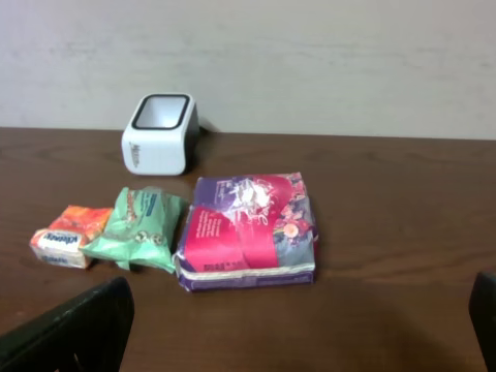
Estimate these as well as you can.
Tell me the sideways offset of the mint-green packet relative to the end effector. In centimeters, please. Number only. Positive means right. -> -15.5
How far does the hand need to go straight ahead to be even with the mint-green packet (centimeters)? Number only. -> 18.9
